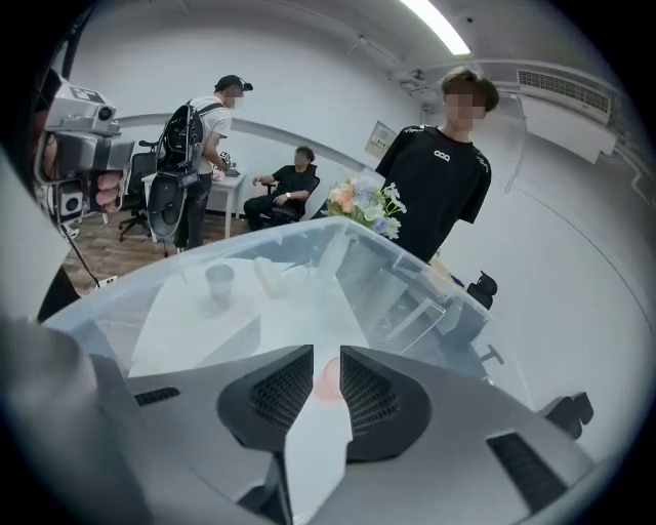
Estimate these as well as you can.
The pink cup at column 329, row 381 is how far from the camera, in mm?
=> 237 mm
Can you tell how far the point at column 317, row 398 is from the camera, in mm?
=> 281 mm
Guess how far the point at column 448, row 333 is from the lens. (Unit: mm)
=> 272 mm
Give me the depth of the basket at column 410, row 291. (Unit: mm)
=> 299 mm
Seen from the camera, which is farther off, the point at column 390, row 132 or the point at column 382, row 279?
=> the point at column 390, row 132
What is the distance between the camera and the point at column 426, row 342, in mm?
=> 301 mm
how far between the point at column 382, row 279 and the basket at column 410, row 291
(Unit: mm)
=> 64 mm
